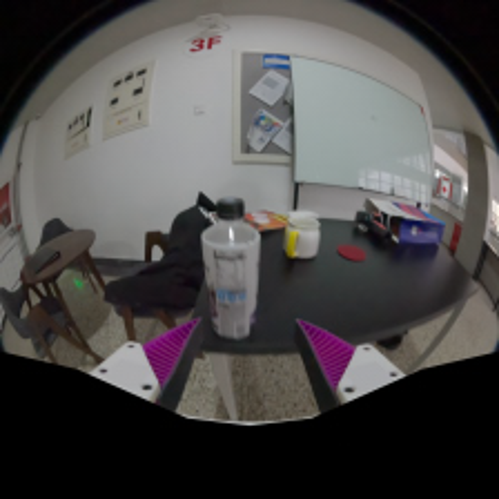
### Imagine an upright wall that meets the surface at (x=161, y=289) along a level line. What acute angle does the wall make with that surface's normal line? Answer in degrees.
59

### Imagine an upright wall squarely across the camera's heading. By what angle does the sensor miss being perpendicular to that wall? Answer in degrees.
63

